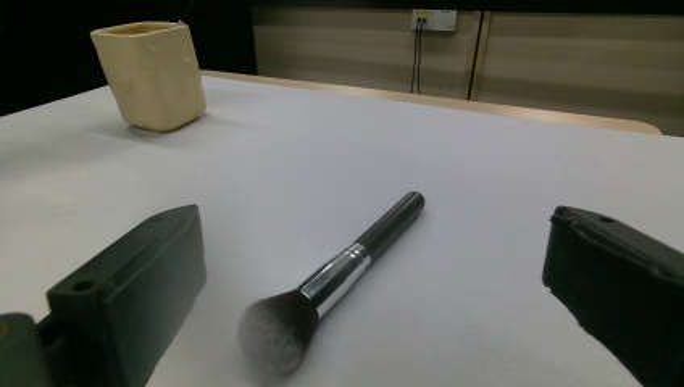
nearer of the cup at pixel [152, 74] and the brush at pixel [337, 274] = The brush.
distance to the spot at [305, 189] minus distance to the spot at [512, 302] = 0.103 meters.
the spot at [349, 199] distance from viewpoint = 0.286 meters.
range the cup at pixel [152, 74] to the brush at pixel [337, 274] = 0.317 meters.
farthest of the spot at [155, 223] and the spot at [562, 189] = The spot at [562, 189].
the spot at [358, 320] camera depth = 0.191 meters.
